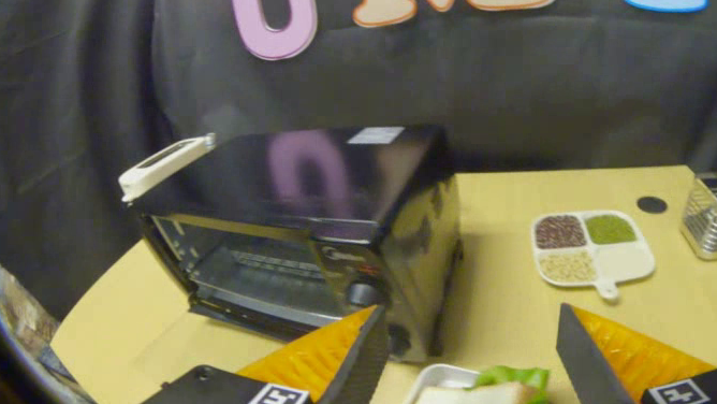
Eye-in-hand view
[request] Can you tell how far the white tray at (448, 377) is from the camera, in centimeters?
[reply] Estimated at 27.1 centimeters.
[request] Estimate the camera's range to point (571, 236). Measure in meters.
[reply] 0.377 meters.
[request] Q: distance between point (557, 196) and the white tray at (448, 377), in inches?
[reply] 14.4 inches or so.
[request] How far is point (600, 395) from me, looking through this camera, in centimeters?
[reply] Estimated at 7.1 centimeters.
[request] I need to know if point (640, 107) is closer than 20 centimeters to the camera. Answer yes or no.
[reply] No
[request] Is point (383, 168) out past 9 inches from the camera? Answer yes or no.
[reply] Yes
